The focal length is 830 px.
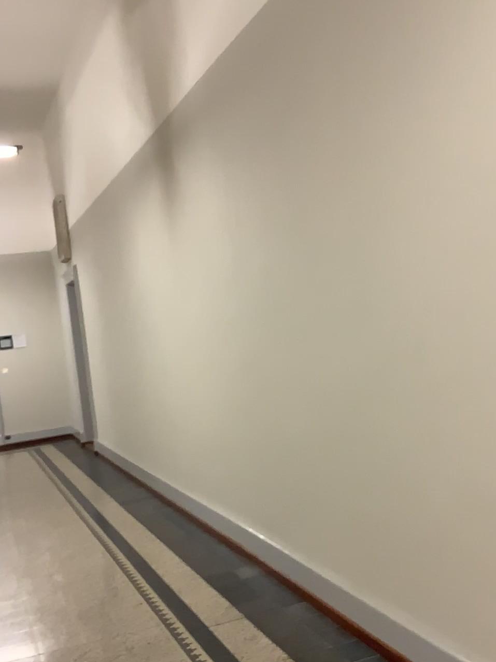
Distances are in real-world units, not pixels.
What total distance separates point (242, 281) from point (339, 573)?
5.86 ft

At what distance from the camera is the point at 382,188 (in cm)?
321

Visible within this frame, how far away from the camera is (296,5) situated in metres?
3.78

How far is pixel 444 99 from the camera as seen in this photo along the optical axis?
2765 mm

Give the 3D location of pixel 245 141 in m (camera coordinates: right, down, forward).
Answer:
(-0.01, -1.03, 4.57)

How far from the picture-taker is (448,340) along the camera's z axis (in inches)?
113

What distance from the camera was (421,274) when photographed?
3.00 m

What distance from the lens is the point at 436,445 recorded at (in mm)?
3003

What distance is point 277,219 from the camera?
14.0 feet

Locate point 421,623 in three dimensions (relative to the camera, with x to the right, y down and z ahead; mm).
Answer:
(687, 1162, 3236)

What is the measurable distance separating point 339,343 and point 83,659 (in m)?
1.89

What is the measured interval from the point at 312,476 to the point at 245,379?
3.17ft

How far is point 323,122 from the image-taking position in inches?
143

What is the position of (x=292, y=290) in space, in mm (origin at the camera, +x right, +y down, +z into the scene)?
(224, -206, 4162)

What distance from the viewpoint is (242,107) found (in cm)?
456
